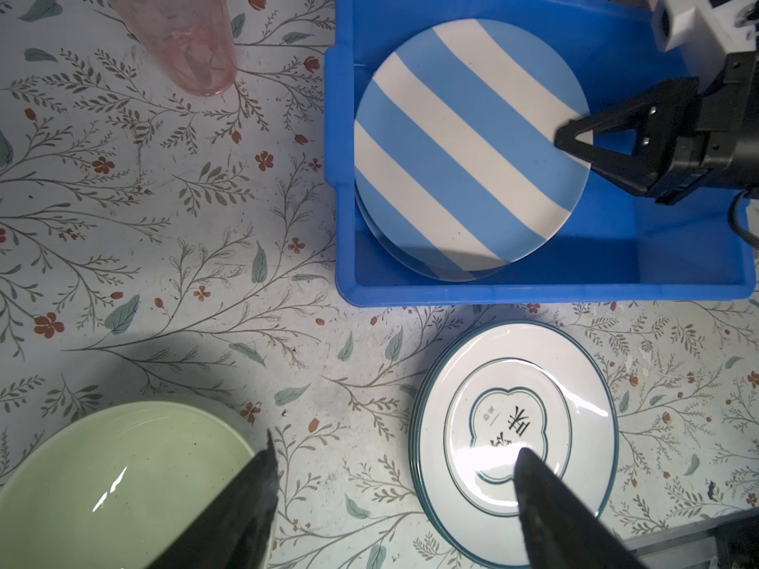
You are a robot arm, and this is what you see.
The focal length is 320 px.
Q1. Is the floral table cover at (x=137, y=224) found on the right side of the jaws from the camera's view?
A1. no

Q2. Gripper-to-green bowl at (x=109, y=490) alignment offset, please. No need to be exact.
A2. 22 centimetres to the left, 16 centimetres down

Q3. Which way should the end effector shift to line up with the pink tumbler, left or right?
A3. left

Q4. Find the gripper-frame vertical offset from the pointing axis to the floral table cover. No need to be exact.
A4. 1 centimetre up

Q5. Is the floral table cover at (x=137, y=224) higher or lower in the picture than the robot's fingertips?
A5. higher

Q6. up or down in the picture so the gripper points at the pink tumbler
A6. up

